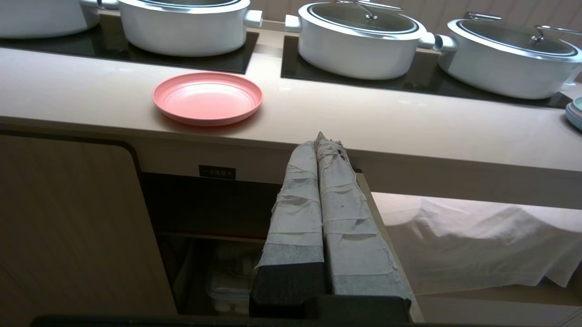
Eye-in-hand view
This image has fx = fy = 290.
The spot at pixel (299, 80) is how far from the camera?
67.5 centimeters
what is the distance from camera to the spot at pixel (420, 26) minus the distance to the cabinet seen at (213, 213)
-12.9 centimeters
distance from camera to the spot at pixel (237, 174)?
53.1 centimeters
